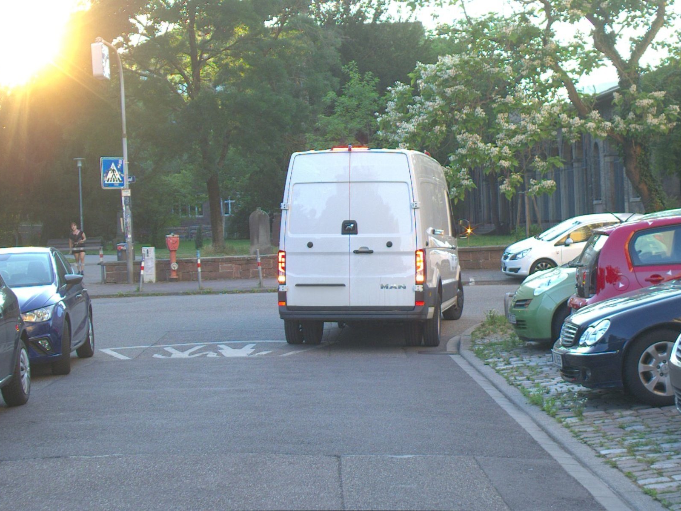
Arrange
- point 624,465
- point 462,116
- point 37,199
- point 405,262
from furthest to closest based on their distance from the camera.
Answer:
point 37,199, point 462,116, point 405,262, point 624,465

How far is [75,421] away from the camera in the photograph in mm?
12217

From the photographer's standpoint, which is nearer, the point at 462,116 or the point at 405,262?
the point at 405,262

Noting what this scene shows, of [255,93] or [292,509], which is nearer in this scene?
[292,509]

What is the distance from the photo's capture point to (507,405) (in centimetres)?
1347

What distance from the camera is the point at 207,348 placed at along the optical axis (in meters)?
19.6

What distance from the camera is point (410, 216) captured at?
18133 millimetres

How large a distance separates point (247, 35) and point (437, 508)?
46432mm

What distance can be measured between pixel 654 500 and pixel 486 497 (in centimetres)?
99

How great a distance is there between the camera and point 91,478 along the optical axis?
934cm

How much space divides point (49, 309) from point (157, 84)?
1945 inches

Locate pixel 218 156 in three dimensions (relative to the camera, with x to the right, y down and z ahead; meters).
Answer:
(-4.95, -3.98, 59.16)

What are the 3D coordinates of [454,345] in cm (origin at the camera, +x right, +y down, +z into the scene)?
(155, 123, 1989)

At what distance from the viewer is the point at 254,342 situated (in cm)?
2021

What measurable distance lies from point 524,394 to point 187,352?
604 cm

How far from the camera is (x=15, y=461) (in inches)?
397

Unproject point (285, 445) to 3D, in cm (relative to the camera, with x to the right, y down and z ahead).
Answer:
(-40, 136, 1052)

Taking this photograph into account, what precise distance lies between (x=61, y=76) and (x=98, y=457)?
157 ft

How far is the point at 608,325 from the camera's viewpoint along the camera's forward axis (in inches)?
480

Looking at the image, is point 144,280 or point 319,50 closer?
point 144,280

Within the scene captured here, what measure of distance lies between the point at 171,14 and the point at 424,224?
123 feet

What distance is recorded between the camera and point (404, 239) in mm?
18120

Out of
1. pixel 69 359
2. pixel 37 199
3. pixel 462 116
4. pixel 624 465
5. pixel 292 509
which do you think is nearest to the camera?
pixel 292 509
